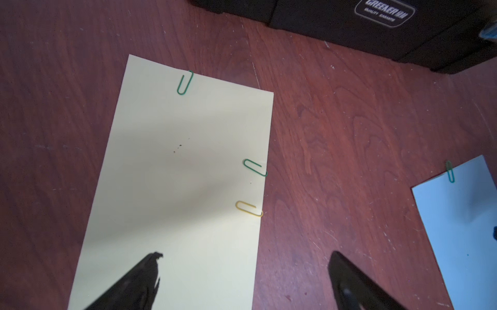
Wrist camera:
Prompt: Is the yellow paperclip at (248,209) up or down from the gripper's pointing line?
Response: Down

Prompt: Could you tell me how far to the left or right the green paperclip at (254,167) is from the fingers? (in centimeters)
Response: 1.0 cm right

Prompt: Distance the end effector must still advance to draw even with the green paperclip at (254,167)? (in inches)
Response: Roughly 3.8 in

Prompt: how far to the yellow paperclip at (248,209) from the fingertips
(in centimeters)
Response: Roughly 8.0 cm

